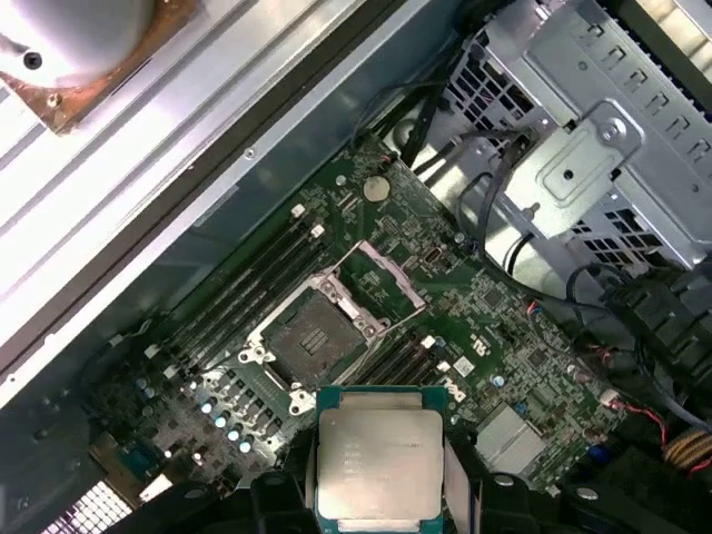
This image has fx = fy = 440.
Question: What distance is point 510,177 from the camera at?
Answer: 26.0 cm

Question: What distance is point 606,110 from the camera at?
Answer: 26.0 cm

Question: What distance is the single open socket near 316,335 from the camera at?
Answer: 33.6 cm

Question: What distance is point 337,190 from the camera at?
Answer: 33.8 cm

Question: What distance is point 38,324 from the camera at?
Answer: 18.3 cm

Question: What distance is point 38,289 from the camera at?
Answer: 34.8 cm

